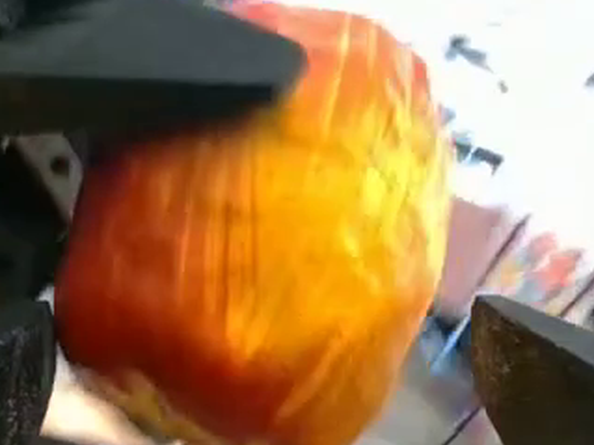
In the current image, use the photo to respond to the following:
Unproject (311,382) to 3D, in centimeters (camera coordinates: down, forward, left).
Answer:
(2.6, 10.0, -0.2)

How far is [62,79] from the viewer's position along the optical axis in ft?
0.310

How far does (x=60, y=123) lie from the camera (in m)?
0.099

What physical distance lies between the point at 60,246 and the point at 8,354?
0.080 meters

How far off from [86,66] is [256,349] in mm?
54

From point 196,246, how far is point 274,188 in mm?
15

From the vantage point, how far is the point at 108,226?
0.102m

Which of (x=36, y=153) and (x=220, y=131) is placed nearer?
(x=220, y=131)

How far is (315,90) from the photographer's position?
0.321ft

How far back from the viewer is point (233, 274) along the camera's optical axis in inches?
3.71

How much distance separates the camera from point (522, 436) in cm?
10.1

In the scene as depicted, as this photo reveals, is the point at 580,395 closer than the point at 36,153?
Yes

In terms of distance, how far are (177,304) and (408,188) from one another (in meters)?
0.042

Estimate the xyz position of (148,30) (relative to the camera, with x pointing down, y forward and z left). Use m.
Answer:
(-0.034, 0.103, 0.026)

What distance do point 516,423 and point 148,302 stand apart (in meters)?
0.062

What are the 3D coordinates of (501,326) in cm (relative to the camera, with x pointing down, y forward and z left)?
(1.7, 10.5, -3.3)

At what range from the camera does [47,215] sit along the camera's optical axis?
0.498 ft

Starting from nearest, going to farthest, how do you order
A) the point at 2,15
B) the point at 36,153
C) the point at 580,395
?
the point at 580,395 < the point at 2,15 < the point at 36,153

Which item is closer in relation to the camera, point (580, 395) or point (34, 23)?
point (580, 395)

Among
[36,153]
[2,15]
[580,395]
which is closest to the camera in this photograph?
[580,395]

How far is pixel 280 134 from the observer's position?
9.6 cm

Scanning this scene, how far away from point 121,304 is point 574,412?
0.069 meters

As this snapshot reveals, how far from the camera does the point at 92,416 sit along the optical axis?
782 mm
